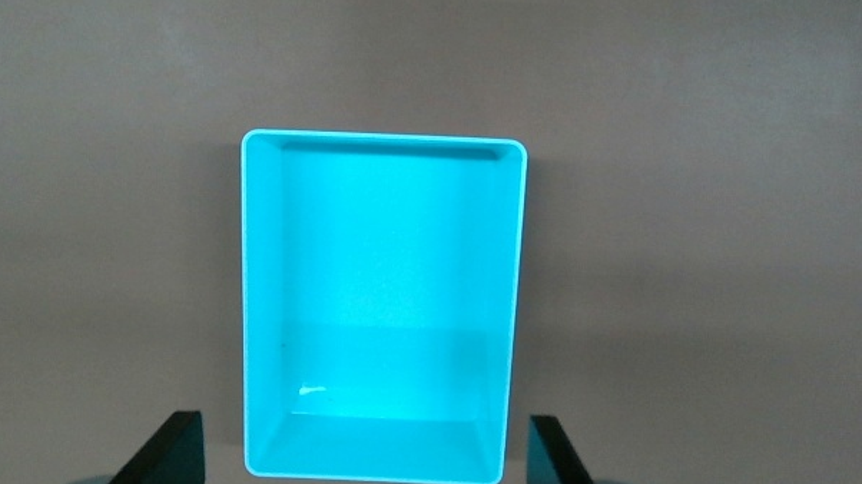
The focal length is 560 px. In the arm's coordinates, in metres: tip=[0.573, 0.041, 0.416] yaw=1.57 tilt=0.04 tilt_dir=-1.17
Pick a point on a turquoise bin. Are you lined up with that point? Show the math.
Turquoise bin: pixel (383, 238)
Where the gripper would land: (406, 233)
Gap right in the picture ≈ -0.023 m
Gap up in the picture ≈ -0.005 m
Picture right, in the arm's axes = (cos(yaw), sin(yaw)) = (cos(1.57), sin(1.57)) = (0.001, 1.000)
Picture up, in the arm's axes = (-sin(yaw), cos(yaw)) = (-1.000, 0.001)
Move = gap right × picture right + gap up × picture up = -0.023 × (0.001, 1.000) + (-0.005) × (-1.000, 0.001) = (0.005, -0.023) m
Target = tip + move = (0.573, 0.041) + (0.005, -0.023) = (0.578, 0.018) m
Distance to move = √(0.005² + (-0.023)²) = 0.024 m
Lined up (within 0.02 m)? 0.024 ≥ 0.02, so no
